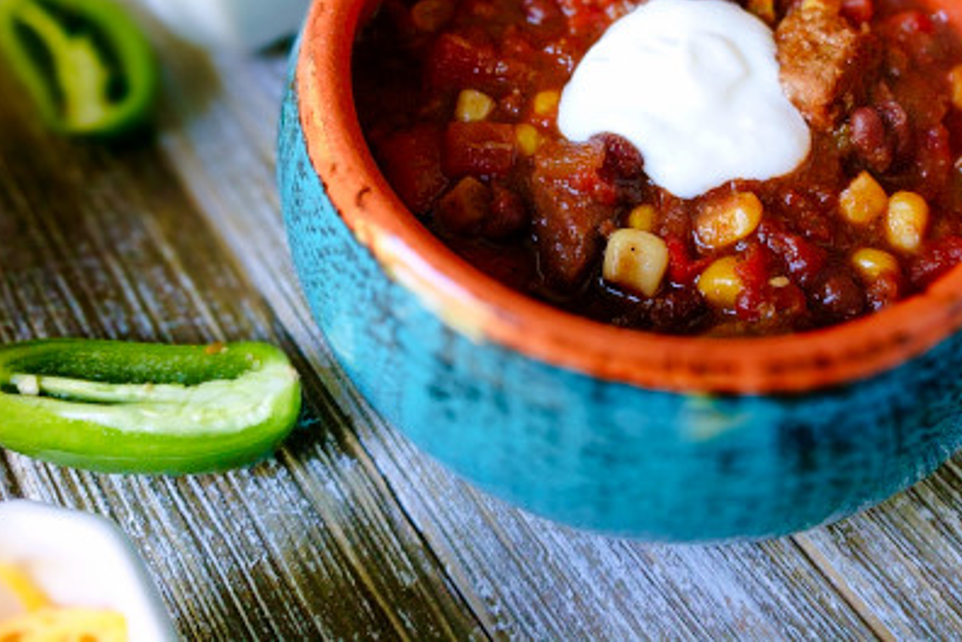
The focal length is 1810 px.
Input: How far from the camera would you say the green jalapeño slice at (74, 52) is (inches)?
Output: 16.2
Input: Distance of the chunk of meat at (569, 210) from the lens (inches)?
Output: 12.8
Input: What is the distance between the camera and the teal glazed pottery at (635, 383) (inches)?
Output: 11.1
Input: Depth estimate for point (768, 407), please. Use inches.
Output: 11.2
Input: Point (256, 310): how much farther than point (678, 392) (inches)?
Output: 3.6
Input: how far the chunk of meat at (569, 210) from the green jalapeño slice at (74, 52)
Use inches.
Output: 5.8
